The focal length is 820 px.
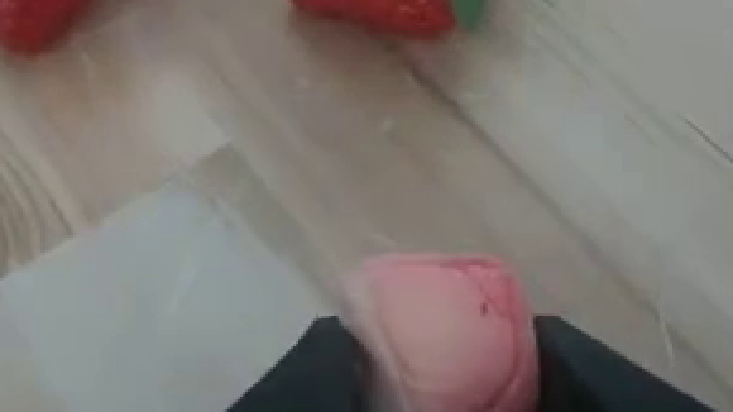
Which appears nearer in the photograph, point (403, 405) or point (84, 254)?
point (403, 405)

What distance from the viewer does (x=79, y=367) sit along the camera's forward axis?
0.12 meters

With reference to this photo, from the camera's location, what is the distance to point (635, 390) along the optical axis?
81 mm

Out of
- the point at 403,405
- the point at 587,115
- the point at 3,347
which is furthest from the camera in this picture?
the point at 587,115

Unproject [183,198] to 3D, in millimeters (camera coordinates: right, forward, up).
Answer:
(-30, 135, 1)

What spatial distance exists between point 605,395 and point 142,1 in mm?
116

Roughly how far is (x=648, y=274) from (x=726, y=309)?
0.50 inches

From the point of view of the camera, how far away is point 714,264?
13.0 cm

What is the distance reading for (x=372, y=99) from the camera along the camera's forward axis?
14.5 centimetres

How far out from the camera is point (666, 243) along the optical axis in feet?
0.43

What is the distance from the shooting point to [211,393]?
11.9cm

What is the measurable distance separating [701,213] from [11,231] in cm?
11.2

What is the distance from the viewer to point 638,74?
0.15 metres

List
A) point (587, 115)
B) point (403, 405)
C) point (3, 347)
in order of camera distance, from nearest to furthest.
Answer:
point (403, 405) < point (3, 347) < point (587, 115)

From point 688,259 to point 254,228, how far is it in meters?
0.07

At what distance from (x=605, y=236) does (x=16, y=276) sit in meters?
0.09

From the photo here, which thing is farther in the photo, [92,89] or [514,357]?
[92,89]

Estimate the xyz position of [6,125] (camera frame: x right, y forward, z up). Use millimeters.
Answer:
(-62, 142, 14)

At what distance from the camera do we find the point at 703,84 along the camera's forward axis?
148 millimetres

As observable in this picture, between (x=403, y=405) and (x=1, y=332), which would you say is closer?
(x=403, y=405)

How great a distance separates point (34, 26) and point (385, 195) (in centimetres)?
6.9

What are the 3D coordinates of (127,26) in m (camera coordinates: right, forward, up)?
(-0.045, 0.153, 0.033)

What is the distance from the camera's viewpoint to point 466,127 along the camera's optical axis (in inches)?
5.62
